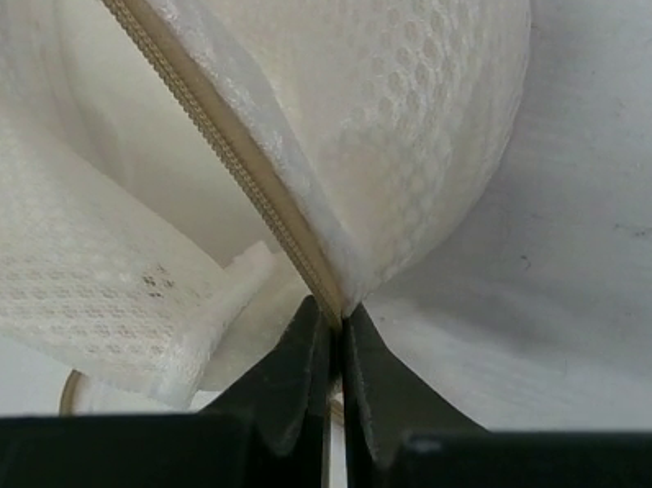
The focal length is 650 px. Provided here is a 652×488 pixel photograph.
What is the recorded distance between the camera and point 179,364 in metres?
0.16

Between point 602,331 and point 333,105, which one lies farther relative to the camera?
point 602,331

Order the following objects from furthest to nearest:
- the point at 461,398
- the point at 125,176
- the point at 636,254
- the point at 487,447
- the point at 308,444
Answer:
the point at 125,176 → the point at 461,398 → the point at 636,254 → the point at 308,444 → the point at 487,447

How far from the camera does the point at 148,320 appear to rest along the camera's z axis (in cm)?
16.4

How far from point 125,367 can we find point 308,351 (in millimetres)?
73

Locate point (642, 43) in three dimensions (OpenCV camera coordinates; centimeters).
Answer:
(6.9, -4.4, 13.6)

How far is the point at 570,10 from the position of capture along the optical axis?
140mm

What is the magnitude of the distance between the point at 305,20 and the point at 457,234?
0.07 meters

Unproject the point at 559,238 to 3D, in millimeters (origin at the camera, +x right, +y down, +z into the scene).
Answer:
(58, -1, 160)

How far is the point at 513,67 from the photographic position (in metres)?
0.14

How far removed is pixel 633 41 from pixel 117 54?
0.480ft

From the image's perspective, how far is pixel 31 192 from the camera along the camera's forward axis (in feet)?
0.58

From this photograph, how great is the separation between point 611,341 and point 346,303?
0.256 ft

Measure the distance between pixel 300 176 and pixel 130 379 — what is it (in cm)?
7.6

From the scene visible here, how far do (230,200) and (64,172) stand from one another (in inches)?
1.89

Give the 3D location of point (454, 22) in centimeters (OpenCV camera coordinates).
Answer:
(2.7, -4.7, 13.3)

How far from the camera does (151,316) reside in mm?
164

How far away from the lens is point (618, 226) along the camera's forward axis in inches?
6.00

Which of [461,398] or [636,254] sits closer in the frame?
[636,254]

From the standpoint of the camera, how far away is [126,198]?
188mm

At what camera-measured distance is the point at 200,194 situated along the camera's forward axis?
8.02 inches

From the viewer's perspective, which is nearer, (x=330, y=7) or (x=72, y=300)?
(x=330, y=7)

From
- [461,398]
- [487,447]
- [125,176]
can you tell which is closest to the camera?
[487,447]
